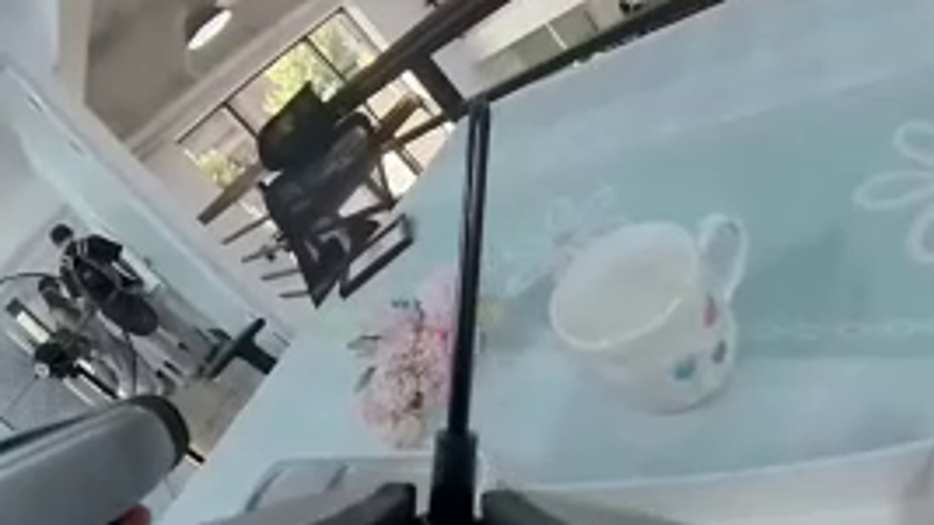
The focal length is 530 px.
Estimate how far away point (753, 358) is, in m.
0.295
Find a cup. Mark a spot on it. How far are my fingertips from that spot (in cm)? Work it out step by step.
Where the fingertips would meet: at (410, 475), depth: about 10.7 cm
Cup: at (645, 299), depth: about 33.0 cm
Forward = object depth - fingertip depth = 33.0 - 10.7 = 22.3 cm
Right of the fingertips: about 13.9 cm
Down from the fingertips: about -0.6 cm
Straight-line distance = sqrt(forward^2 + right^2 + down^2) = sqrt(22.3^2 + 13.9^2 + (-0.6)^2) = 26.3 cm
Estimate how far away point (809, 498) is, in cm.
19.4
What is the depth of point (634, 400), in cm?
31.6
